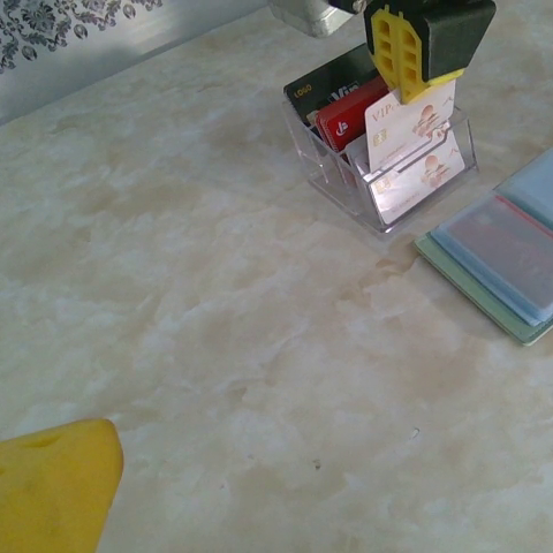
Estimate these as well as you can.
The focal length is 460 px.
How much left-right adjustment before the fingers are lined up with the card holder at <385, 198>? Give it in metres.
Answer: 0.030 metres right or so.
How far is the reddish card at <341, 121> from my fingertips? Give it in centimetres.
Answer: Approximately 27.2 centimetres.
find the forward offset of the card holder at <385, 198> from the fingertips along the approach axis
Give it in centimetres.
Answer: 25.0 centimetres in the pointing direction.
